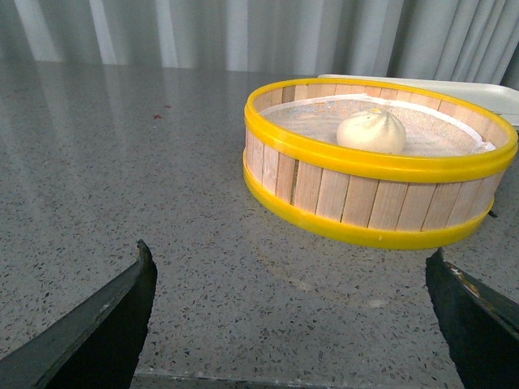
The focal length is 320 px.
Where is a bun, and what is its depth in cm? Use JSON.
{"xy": [371, 130], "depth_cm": 26.6}
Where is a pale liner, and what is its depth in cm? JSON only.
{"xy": [308, 122], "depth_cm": 35.2}
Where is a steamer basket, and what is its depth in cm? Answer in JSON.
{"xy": [358, 199], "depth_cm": 20.7}
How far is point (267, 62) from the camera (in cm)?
75.5
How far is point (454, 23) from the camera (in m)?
0.66
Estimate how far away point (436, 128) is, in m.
0.34
